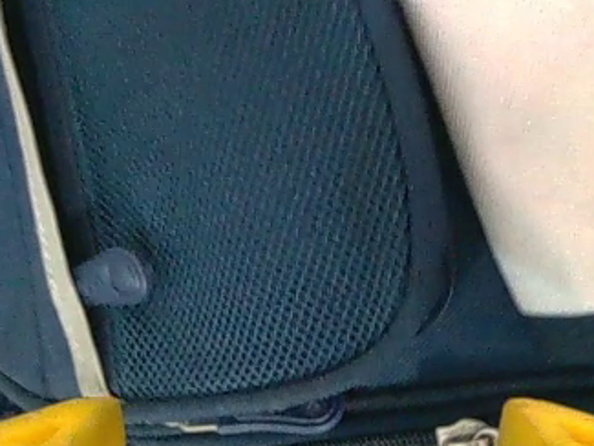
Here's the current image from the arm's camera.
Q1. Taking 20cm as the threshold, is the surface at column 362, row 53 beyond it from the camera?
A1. no

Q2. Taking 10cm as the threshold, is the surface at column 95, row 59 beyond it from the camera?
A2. yes

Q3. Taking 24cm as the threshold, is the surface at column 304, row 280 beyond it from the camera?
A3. no

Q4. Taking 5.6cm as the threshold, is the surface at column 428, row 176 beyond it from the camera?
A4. yes

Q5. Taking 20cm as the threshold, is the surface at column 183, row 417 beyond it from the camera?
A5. no

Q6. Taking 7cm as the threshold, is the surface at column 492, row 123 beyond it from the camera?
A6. yes

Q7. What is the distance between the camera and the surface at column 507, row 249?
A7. 13.6cm

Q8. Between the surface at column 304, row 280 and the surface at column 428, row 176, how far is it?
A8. 3.2cm

